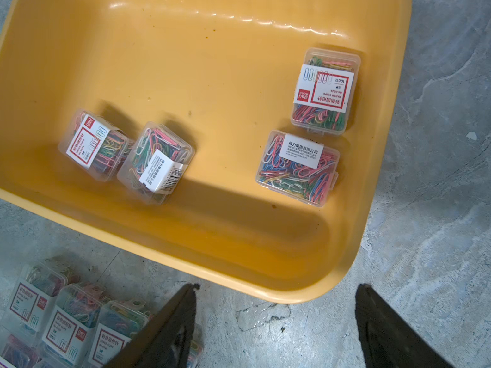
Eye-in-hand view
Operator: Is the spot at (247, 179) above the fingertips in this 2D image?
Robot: Yes.
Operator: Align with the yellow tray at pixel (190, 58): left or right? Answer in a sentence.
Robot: Pretty sure it's left.
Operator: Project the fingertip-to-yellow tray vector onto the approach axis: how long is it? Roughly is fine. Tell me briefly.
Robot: 21 cm from the fingertips.
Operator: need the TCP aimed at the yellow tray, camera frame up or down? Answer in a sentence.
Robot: Shift up, then it points at the yellow tray.
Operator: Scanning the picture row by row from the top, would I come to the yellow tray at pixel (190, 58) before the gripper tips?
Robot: Yes.
